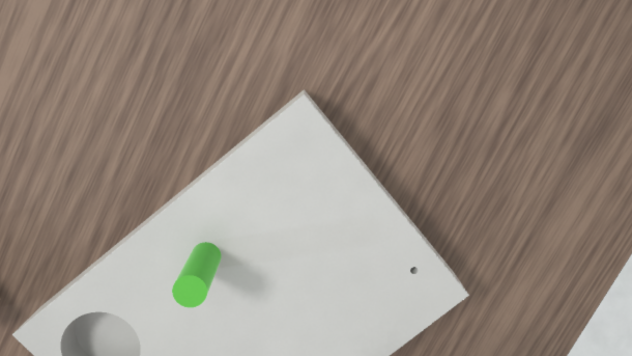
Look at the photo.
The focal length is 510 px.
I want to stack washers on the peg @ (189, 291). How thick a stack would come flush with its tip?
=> 39 mm
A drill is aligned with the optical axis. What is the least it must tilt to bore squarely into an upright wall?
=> 76°
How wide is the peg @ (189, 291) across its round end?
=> 15 mm
